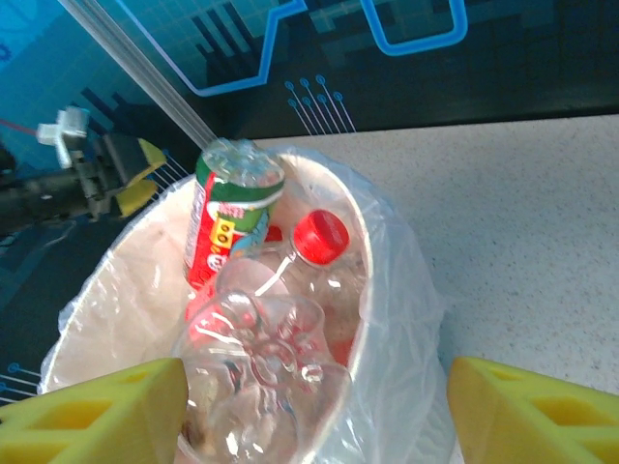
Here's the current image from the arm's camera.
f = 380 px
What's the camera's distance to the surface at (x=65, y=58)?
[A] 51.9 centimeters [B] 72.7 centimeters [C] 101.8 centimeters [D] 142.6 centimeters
[B] 72.7 centimeters

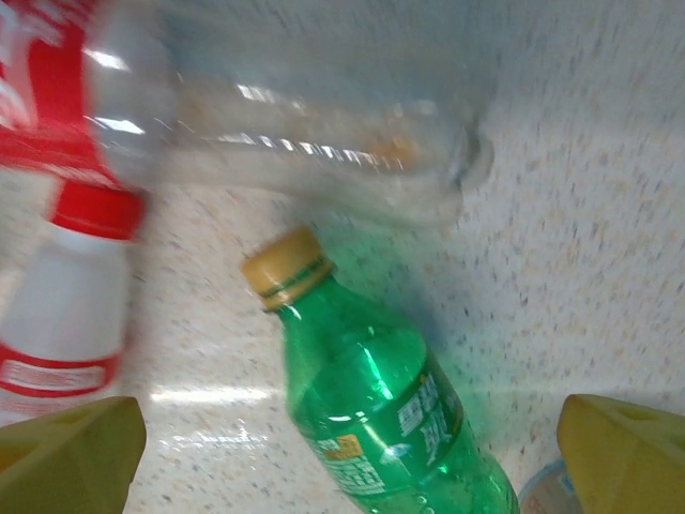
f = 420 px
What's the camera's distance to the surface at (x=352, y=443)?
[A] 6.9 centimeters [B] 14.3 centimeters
[B] 14.3 centimeters

